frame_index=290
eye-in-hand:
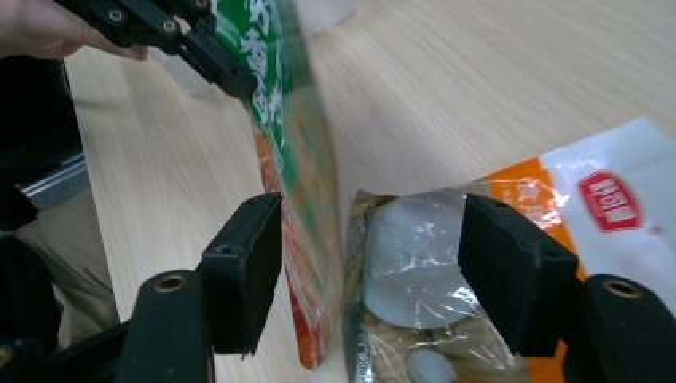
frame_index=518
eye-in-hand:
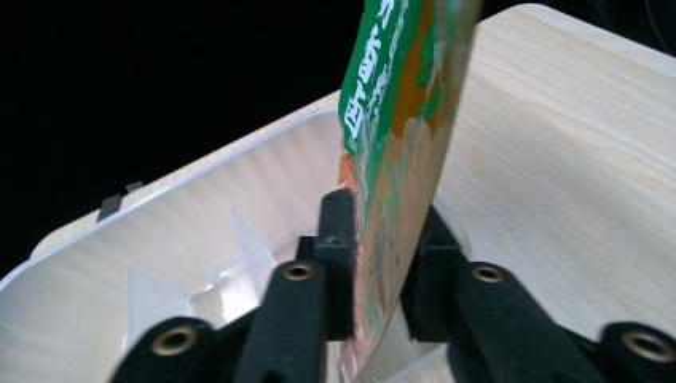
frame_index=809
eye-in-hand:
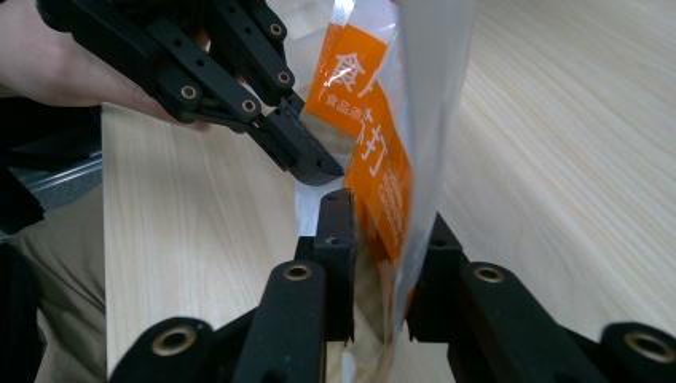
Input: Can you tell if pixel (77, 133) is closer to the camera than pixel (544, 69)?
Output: no
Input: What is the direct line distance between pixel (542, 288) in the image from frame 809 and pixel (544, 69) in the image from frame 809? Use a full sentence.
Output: The actual distance between pixel (542, 288) in the image from frame 809 and pixel (544, 69) in the image from frame 809 is close to 18.6 centimeters.
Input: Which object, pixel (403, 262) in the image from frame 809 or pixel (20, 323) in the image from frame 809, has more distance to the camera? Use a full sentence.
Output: Between pixel (403, 262) in the image from frame 809 and pixel (20, 323) in the image from frame 809, the greater distance from the camera belongs to pixel (20, 323) in the image from frame 809.
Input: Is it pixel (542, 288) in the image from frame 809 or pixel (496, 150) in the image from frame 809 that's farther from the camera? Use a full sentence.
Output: For pixel (542, 288) in the image from frame 809 versus pixel (496, 150) in the image from frame 809, the deeper object is pixel (496, 150) in the image from frame 809.
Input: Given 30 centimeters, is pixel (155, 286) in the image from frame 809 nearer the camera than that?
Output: yes
